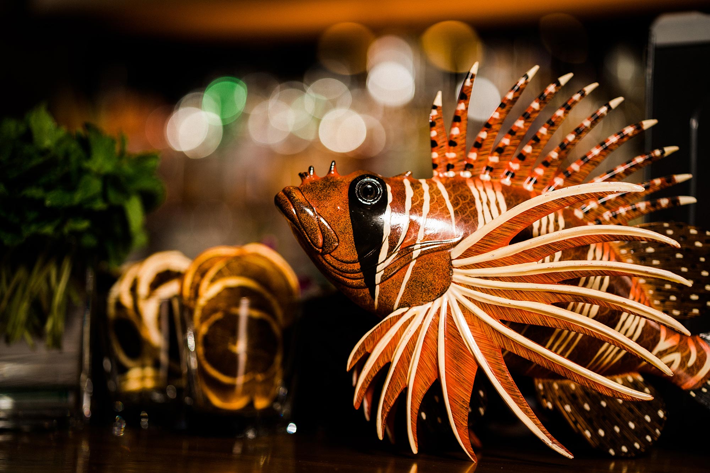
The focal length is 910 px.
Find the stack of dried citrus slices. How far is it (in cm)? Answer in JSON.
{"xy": [240, 322], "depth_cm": 50.2}
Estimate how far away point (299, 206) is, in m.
0.432
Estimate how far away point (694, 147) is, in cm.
50.8
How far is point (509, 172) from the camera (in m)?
0.457
